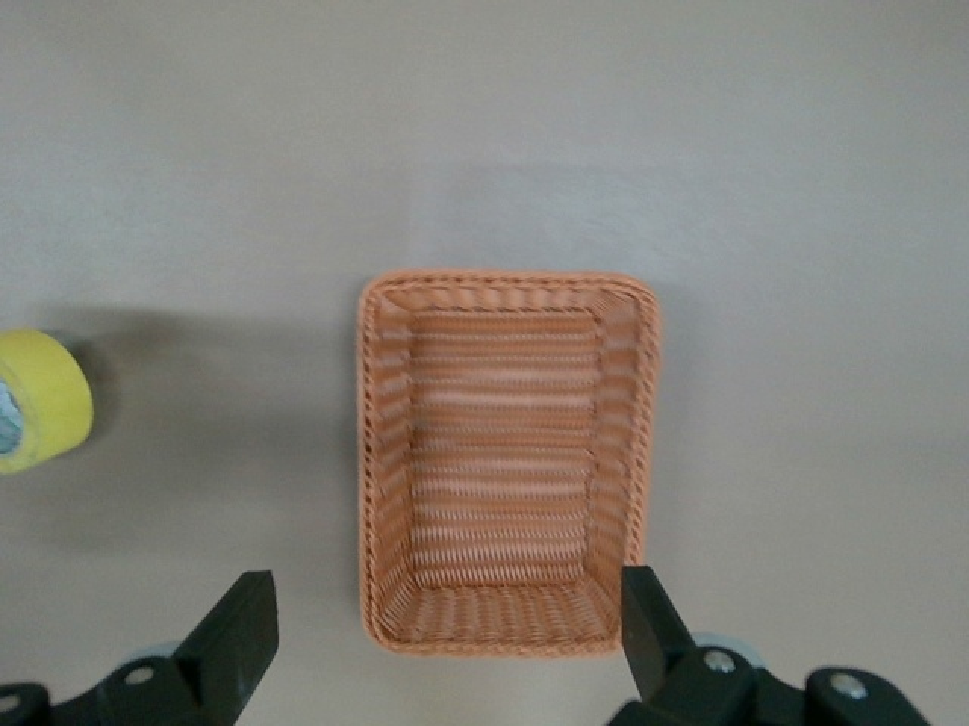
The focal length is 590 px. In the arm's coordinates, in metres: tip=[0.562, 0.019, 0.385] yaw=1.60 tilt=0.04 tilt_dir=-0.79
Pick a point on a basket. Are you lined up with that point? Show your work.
Basket: pixel (506, 381)
Spot straight below the gripper: (482, 372)
Offset right in the image ≈ 0.022 m
Offset up in the image ≈ -0.009 m
Image right, in the arm's axes = (cos(yaw), sin(yaw)) = (cos(1.60), sin(1.60)) = (-0.029, 1.000)
Image up, in the arm's axes = (-sin(yaw), cos(yaw)) = (-1.000, -0.029)
Move = offset right × image right + offset up × image up = 0.022 × (-0.029, 1.000) + (-0.009) × (-1.000, -0.029) = (0.008, 0.022) m
Goal = tip + move = (0.562, 0.019) + (0.008, 0.022) = (0.570, 0.041) m
Distance to move = √(0.008² + 0.022²) = 0.023 m
Lined up (within 0.02 m)? 0.023 ≥ 0.02, so no
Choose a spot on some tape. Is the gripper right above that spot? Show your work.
Tape: pixel (46, 392)
Spot straight below the gripper: (482, 372)
Offset right in the image ≈ -0.337 m
Offset up in the image ≈ 0.003 m
Image right, in the arm's axes = (cos(yaw), sin(yaw)) = (cos(1.60), sin(1.60)) = (-0.029, 1.000)
Image up, in the arm's axes = (-sin(yaw), cos(yaw)) = (-1.000, -0.029)
Move = offset right × image right + offset up × image up = -0.337 × (-0.029, 1.000) + 0.003 × (-1.000, -0.029) = (0.007, -0.337) m
Goal = tip + move = (0.562, 0.019) + (0.007, -0.337) = (0.569, -0.318) m
Distance to move = √(0.007² + (-0.337)²) = 0.337 m
Lined up (within 0.02 m)? 0.337 ≥ 0.02, so no
